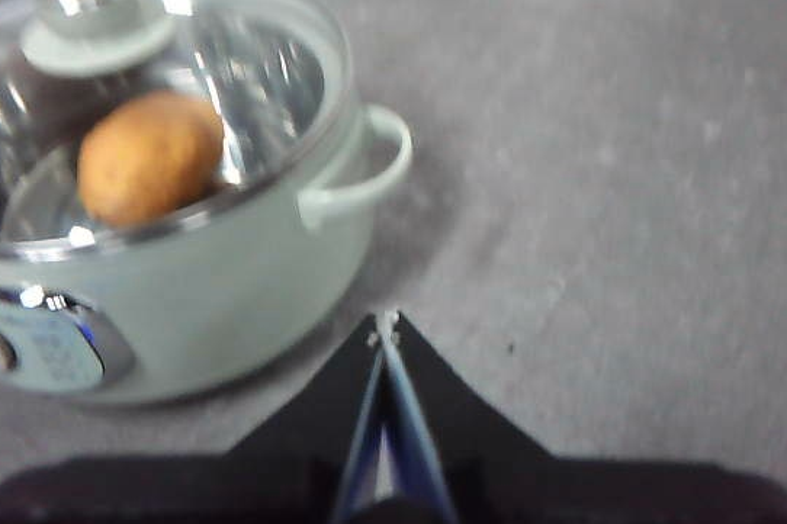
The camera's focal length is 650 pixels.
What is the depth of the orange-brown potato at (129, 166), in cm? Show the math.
Physical size ≈ 8.8 cm
Opposite edges: (79, 192), (222, 120)
Apparent size = √((222 - 79)² + (192 - 120)²) = 160 px
Depth = focal length × physical size / apparent size = 650 × 8.8 / 160 = 35.8 cm
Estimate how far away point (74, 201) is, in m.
0.405
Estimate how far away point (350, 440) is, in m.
0.083
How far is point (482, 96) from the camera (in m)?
0.537
